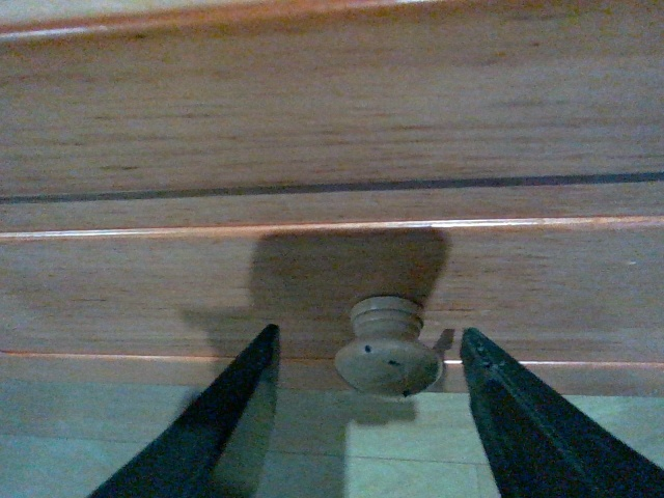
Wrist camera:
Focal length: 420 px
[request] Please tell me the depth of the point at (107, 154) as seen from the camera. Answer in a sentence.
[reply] In this image, the depth of the point at (107, 154) is roughly 0.07 meters.
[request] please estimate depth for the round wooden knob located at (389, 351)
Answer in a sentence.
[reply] The depth at the round wooden knob located at (389, 351) is 0.09 meters.
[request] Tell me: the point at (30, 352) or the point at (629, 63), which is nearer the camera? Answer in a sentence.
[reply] Between the point at (30, 352) and the point at (629, 63), the lens is nearest to the point at (629, 63).
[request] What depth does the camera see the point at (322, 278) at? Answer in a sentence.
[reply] The camera sees the point at (322, 278) at a depth of 0.10 meters.
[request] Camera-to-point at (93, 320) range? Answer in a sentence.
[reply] Seen from the camera, the point at (93, 320) lies at a depth of 0.13 meters.
